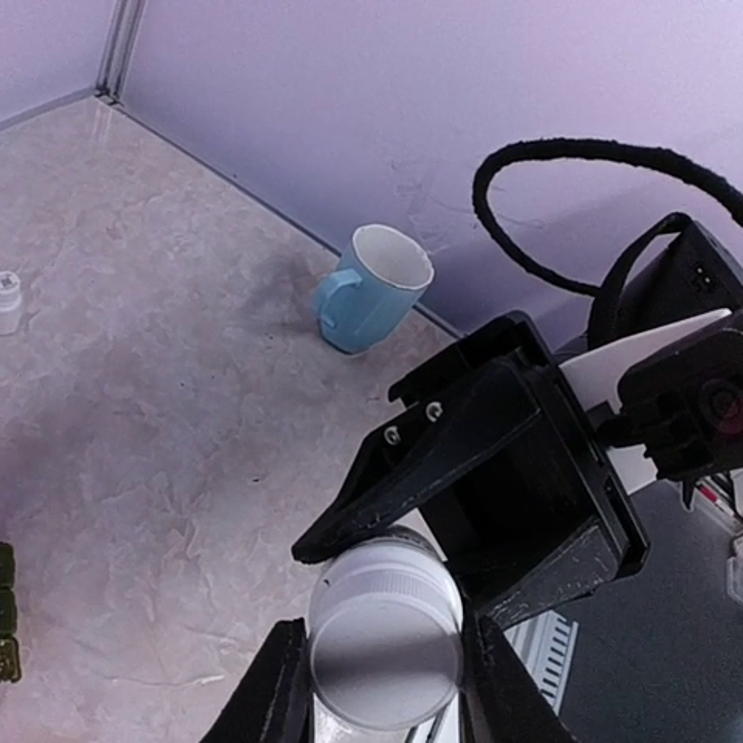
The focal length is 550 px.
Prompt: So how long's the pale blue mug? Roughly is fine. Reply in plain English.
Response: I'd put the pale blue mug at 13 centimeters.

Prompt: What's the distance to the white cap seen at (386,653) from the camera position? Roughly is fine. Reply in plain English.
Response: 8 centimeters, roughly.

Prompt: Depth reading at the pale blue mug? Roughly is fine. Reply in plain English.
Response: It's about 46 centimeters away.

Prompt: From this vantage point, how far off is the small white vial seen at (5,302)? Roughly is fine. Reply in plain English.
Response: Approximately 36 centimeters.

